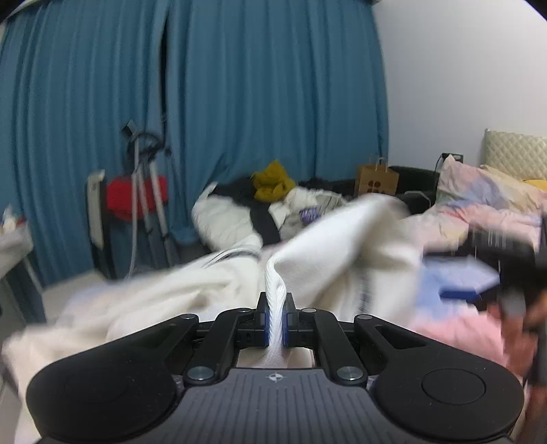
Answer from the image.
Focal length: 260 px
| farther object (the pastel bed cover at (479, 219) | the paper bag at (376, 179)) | The paper bag. |
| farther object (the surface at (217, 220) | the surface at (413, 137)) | The surface at (413, 137). |
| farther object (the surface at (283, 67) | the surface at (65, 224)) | The surface at (283, 67). |
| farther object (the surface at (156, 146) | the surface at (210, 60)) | The surface at (210, 60). |
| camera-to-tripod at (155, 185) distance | 1.3 m. |
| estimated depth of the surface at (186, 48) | 1.3 m. |
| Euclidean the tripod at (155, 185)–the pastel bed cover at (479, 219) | 1.6 m. |
